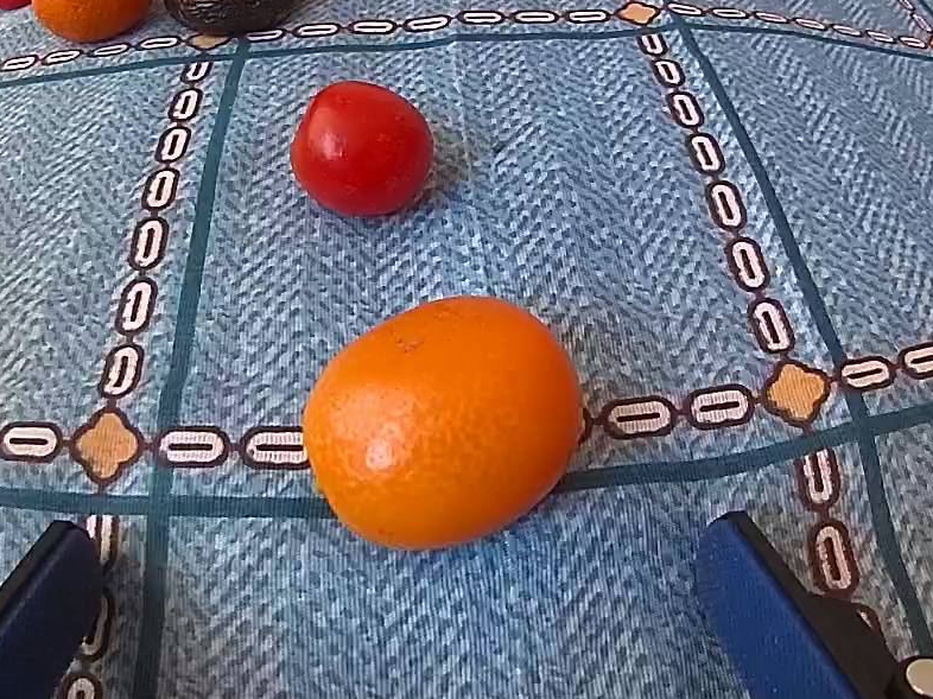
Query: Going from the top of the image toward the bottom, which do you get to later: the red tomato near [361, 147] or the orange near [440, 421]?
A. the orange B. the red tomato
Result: A. the orange
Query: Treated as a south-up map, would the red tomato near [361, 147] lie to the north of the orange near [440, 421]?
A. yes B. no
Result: B. no
